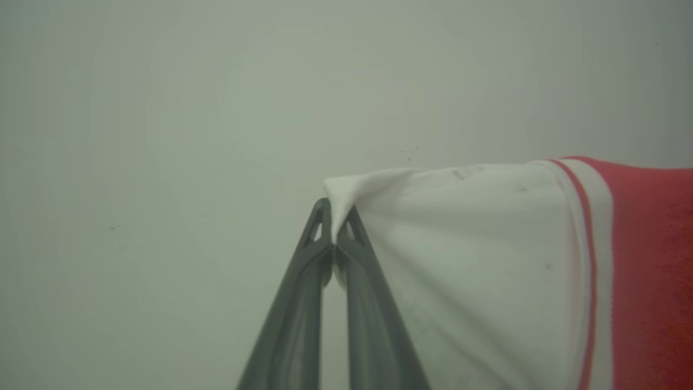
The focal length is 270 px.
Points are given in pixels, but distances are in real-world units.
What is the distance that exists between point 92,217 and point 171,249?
0.15 m

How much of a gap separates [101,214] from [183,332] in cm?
22.0

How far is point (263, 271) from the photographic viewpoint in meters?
0.35

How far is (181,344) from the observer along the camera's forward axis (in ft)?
1.14

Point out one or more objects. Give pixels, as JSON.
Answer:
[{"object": "garment", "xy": [487, 260]}]

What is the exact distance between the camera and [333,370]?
33.2 centimetres

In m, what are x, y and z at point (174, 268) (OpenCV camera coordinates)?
(-0.239, 0.115, 0.365)

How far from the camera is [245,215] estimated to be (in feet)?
1.20

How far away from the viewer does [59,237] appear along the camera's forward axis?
0.39m

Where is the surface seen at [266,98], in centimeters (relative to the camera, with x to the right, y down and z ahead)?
(-12.3, -14.0, 41.8)

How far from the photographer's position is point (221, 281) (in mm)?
355

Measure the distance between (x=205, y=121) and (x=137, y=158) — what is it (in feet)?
0.39

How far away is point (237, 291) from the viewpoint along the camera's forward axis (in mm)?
351

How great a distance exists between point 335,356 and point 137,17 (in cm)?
60.1

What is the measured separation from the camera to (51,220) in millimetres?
396
